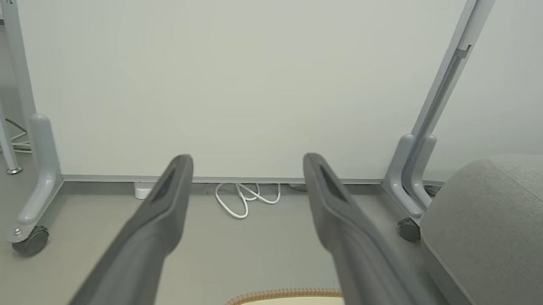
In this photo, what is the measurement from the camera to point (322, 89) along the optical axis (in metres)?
0.741

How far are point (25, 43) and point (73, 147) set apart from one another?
250mm

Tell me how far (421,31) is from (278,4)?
0.360m

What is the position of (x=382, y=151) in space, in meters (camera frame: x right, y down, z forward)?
(0.329, -0.005, 0.889)

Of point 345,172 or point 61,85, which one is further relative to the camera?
point 345,172

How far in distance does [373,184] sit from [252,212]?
401mm

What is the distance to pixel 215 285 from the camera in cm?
63.1

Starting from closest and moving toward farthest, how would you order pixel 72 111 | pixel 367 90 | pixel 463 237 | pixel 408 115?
pixel 463 237 < pixel 72 111 < pixel 367 90 < pixel 408 115

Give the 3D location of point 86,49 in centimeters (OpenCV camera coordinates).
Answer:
(-38.4, -21.4, 58.2)

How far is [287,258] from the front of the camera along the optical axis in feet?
2.384

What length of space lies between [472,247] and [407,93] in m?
0.409

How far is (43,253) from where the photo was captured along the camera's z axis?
2.009 feet

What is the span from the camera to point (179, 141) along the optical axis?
736 millimetres

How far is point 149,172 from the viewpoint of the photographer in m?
0.768

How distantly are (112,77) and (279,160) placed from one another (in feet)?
1.526

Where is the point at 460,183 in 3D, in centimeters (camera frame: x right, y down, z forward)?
(38.4, 6.4, 61.5)

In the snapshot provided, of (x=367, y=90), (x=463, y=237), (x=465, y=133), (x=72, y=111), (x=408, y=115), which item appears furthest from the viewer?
(x=465, y=133)

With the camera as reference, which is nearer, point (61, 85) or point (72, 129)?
point (61, 85)

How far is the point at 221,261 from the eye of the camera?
26.91 inches

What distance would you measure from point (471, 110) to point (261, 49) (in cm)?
65.1

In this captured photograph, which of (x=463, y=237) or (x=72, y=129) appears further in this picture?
(x=72, y=129)

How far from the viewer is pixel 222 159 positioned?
79.1 centimetres

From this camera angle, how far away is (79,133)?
0.673 metres
